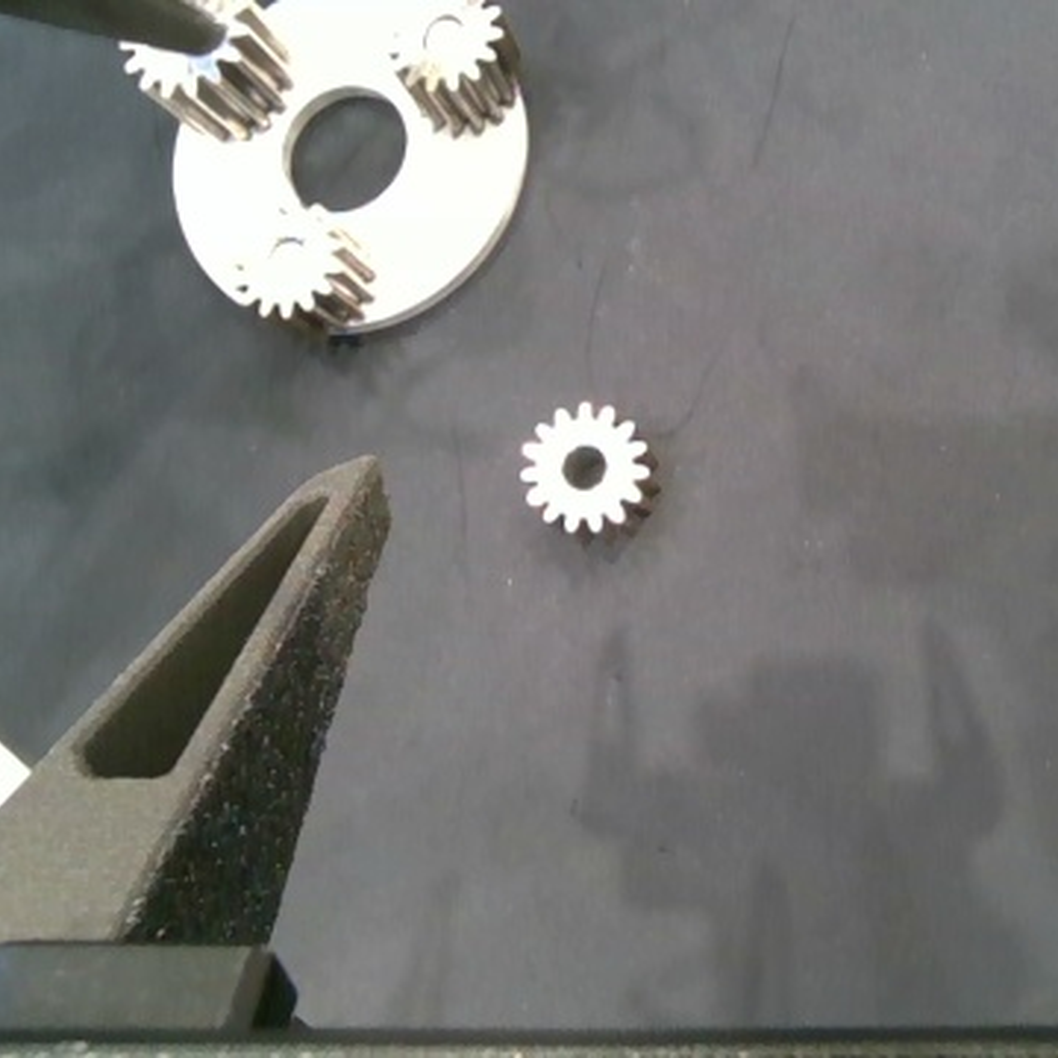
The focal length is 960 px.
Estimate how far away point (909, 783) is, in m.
0.30
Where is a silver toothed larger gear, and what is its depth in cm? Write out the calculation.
Pixel: (589, 459)
Opposite edges: (575, 411), (599, 532)
Apparent size = sqrt((599 - 575)^2 + (532 - 411)^2) = 123 px
Real size: about 4.0 cm
Depth = focal length * real size / apparent size = 960 * 4.0 / 123 = 31.2 cm
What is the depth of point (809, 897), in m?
0.30
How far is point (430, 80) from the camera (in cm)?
32.3
